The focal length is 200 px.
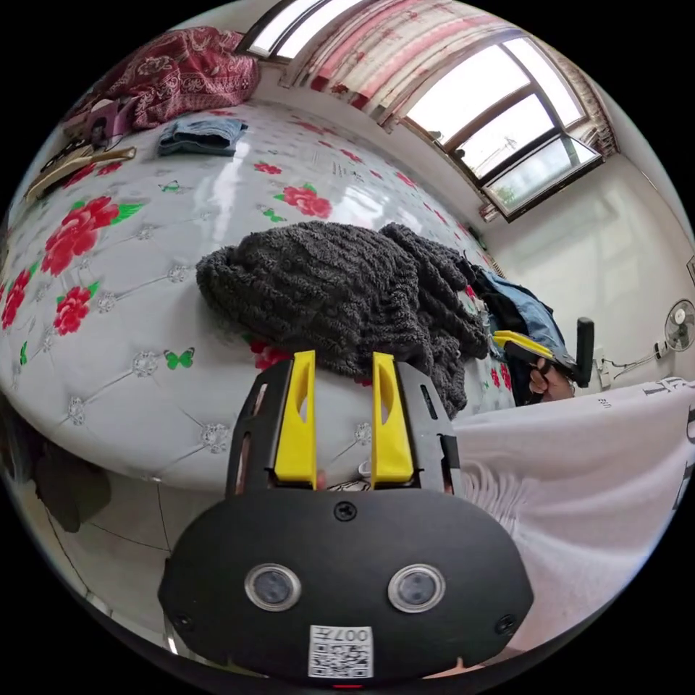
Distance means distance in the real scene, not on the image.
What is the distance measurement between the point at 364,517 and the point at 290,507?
20 mm

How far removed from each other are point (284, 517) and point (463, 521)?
5.1 cm

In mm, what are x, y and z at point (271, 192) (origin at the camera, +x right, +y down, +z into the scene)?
(-194, -401, 395)

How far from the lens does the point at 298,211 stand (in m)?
0.421

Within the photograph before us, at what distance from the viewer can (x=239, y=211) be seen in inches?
12.73

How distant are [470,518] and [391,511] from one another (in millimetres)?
25

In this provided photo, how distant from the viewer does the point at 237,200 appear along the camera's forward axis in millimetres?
330

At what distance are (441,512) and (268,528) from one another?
0.049m

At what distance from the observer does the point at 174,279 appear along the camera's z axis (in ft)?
0.721

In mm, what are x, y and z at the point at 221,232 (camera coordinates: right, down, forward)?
(-231, -219, 286)

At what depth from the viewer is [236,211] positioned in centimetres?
31.9

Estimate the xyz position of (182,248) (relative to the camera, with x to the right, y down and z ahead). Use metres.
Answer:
(-0.270, -0.169, 0.235)

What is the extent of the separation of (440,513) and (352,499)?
2.6 centimetres

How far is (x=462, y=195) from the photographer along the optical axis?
127.7 cm

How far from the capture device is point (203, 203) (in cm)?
27.9

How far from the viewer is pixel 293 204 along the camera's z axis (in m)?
0.419

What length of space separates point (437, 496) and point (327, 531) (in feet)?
0.108

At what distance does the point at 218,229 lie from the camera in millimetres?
284
